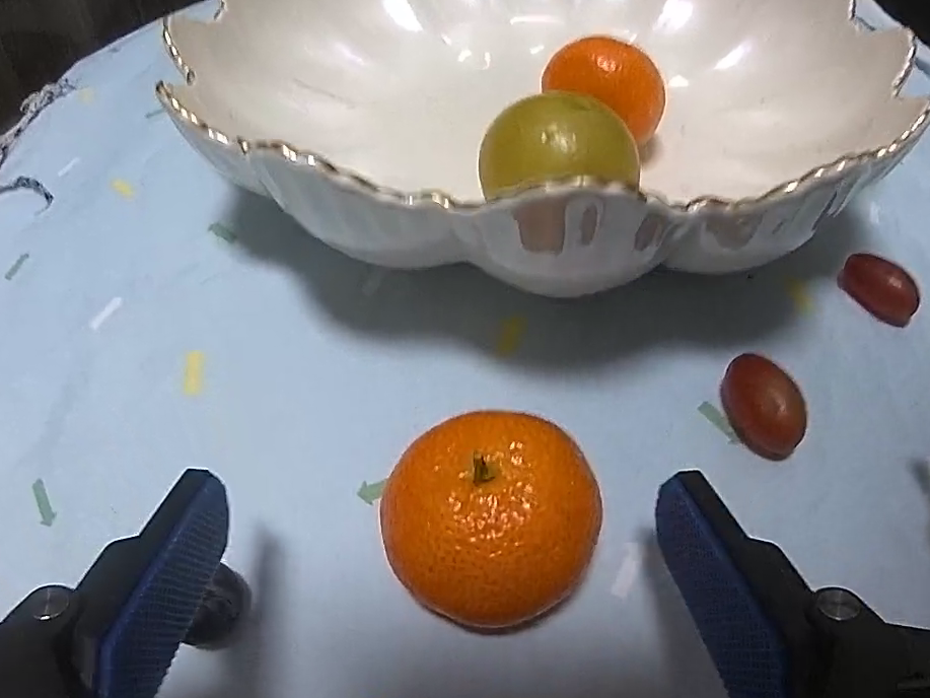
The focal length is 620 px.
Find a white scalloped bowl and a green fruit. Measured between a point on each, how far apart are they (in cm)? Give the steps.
White scalloped bowl: pixel (348, 79), depth ≈ 26.9 cm
Green fruit: pixel (557, 134), depth ≈ 16.3 cm
Offset in the image plane ≈ 9.3 cm
Depth offset = 26.9 - 16.3 = 10.6 cm
Distance = √(offset in the image plane² + depth offset²) = √(9.3² + 10.6²) = 14.1 cm
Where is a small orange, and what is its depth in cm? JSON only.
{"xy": [489, 505], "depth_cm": 11.2}
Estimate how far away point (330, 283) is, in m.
0.199
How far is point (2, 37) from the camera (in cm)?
37.0
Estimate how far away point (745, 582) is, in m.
0.076
